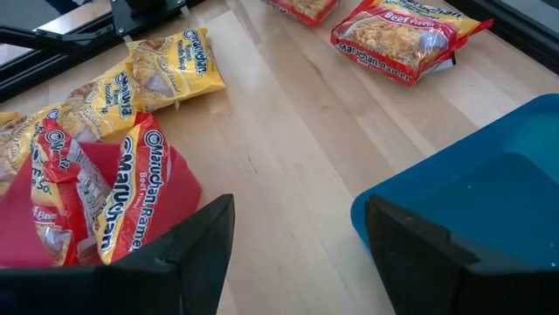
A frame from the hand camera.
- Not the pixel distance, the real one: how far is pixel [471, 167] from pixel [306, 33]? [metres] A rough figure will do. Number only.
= 0.27
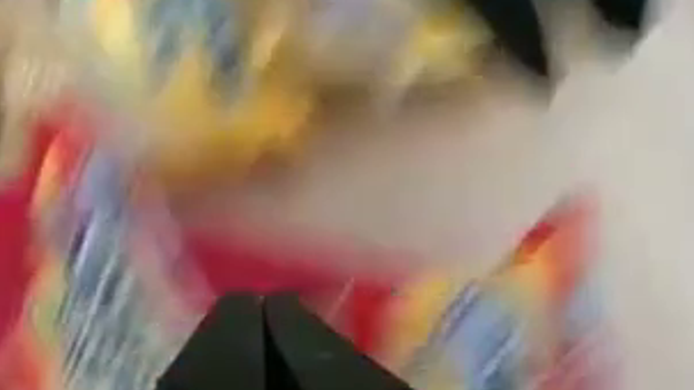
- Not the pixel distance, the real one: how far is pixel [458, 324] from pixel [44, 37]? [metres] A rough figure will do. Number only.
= 0.18
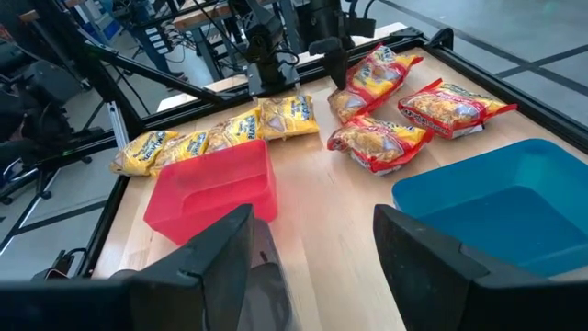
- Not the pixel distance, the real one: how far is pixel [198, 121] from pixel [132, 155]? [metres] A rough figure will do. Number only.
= 0.17
